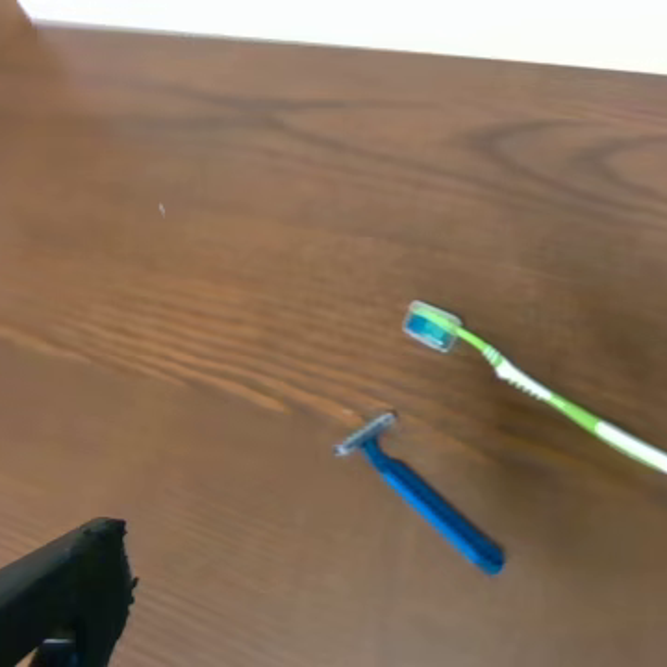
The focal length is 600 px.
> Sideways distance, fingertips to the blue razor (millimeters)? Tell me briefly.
Probably 35 mm right.
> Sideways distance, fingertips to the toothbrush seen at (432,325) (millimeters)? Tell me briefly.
Probably 16 mm right.
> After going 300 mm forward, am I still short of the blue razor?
no
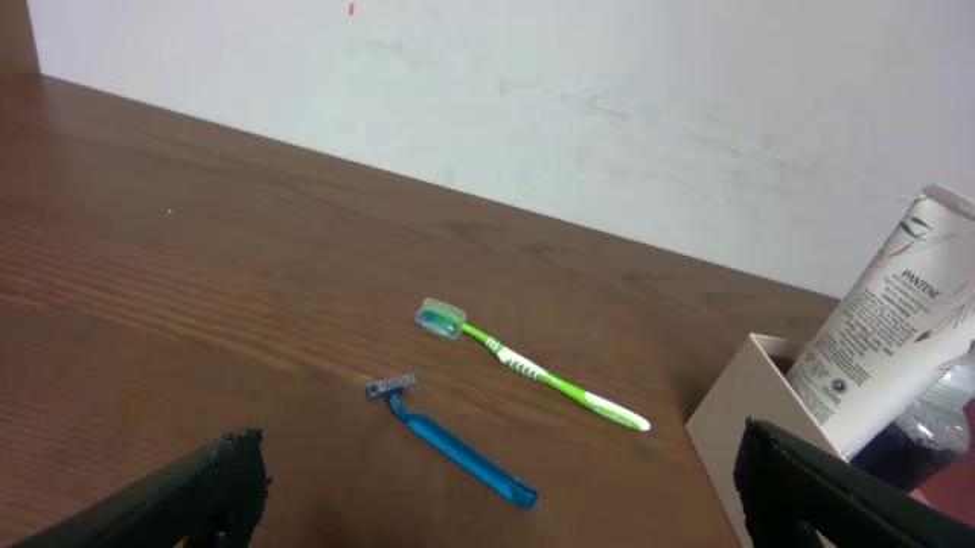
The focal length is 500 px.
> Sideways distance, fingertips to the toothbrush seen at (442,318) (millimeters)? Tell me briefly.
Probably 36 mm left.
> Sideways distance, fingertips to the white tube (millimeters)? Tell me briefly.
Probably 198 mm right.
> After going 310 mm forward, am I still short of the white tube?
no
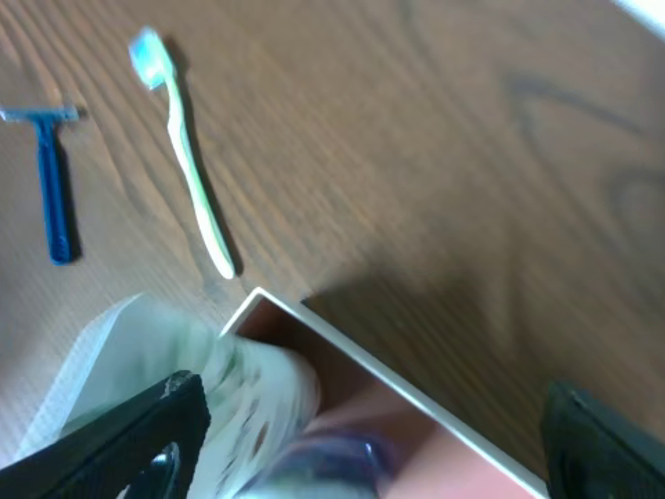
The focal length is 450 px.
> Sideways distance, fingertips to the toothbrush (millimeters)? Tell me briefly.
Probably 152 mm left.
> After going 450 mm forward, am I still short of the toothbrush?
no
